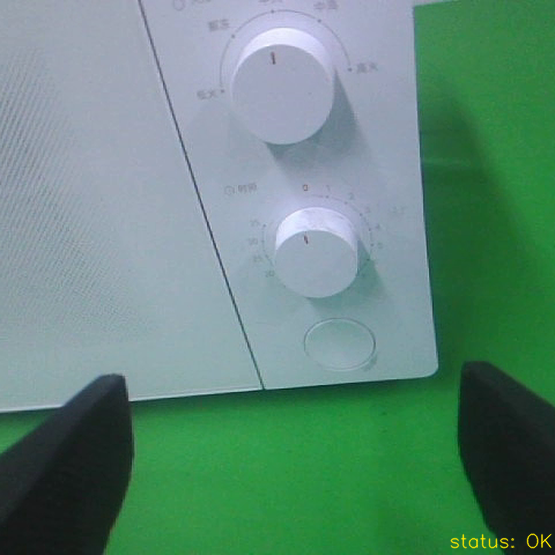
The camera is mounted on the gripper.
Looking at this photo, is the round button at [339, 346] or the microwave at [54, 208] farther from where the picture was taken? The round button
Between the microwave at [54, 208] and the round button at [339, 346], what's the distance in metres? 0.147 m
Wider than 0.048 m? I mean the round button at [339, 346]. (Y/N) N
